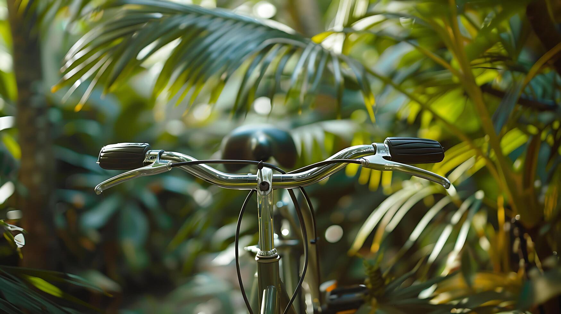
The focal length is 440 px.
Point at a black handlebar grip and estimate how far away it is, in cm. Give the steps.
Location: (414, 150)
Opposite edges: (384, 143), (444, 153)
Size in the image = sqrt((444 - 384)**2 + (153 - 143)**2) = 61 px
Actual size ~ 10.1 cm
Depth = focal length * actual size / size in the image = 440 * 10.1 / 61 = 72.9 cm
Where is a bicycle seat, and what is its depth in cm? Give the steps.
Location: (259, 145)
Opposite edges: (222, 144), (295, 146)
Size in the image = sqrt((295 - 222)**2 + (146 - 144)**2) = 73 px
Actual size ~ 16.3 cm
Depth = focal length * actual size / size in the image = 440 * 16.3 / 73 = 98.2 cm
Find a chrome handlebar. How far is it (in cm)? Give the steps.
Location: (280, 179)
Opposite edges: (95, 188), (446, 179)
Size in the image = sqrt((446 - 95)**2 + (188 - 179)**2) = 351 px
Actual size ~ 57.7 cm
Depth = focal length * actual size / size in the image = 440 * 57.7 / 351 = 72.3 cm
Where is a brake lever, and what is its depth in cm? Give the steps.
Location: (399, 166)
Opposite edges: (361, 157), (449, 183)
Size in the image = sqrt((449 - 361)**2 + (183 - 157)**2) = 92 px
Actual size ~ 14.5 cm
Depth = focal length * actual size / size in the image = 440 * 14.5 / 92 = 69.3 cm
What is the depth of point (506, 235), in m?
1.33
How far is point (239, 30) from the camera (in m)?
1.18
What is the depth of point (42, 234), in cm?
133.7
